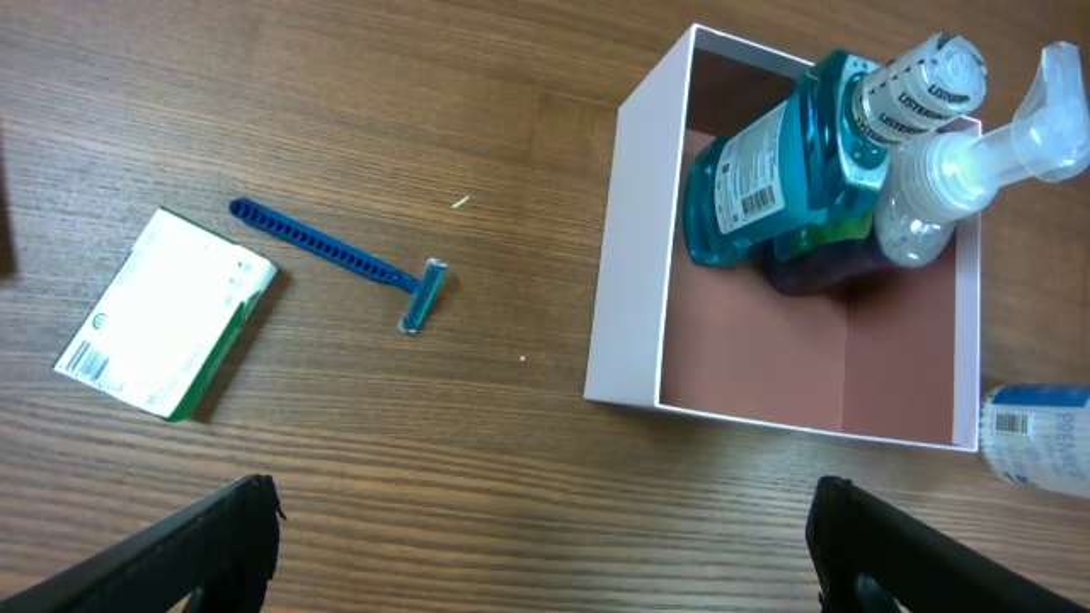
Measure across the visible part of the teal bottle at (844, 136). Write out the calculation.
Real size ~ 17.3 cm
Edge pixels: (689, 253), (968, 43)
Apparent size = sqrt((968 - 689)**2 + (253 - 43)**2) = 349 px
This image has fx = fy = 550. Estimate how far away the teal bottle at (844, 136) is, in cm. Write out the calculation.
Depth = focal length * real size / apparent size = 550 * 17.3 / 349 = 27.3 cm
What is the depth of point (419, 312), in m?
0.302
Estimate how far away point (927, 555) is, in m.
0.066
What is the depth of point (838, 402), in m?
0.374
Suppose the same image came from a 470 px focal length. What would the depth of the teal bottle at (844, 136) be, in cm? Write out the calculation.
Depth = focal length * real size / apparent size = 470 * 17.3 / 349 = 23.3 cm
